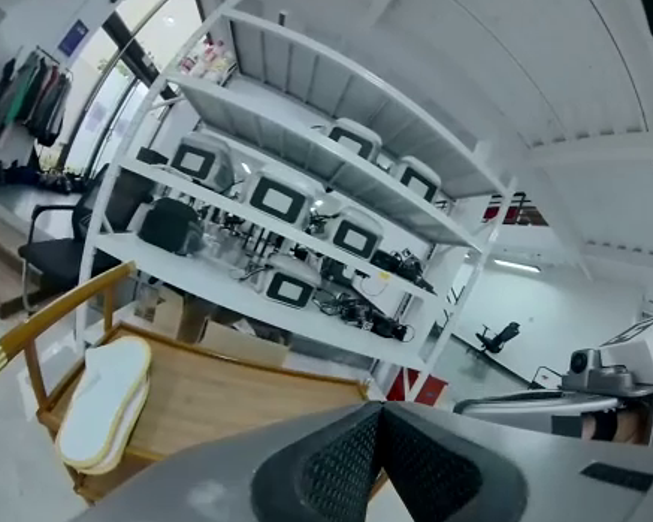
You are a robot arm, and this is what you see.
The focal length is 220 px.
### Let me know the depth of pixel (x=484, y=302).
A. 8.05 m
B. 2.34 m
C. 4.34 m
C

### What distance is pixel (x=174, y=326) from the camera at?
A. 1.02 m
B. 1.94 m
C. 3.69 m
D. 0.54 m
A

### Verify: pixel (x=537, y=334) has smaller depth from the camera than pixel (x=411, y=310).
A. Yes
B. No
B

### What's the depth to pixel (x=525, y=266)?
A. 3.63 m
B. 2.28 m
A

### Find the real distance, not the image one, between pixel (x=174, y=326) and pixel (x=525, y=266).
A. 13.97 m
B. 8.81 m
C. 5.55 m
C

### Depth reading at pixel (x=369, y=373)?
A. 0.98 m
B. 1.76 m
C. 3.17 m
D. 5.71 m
B

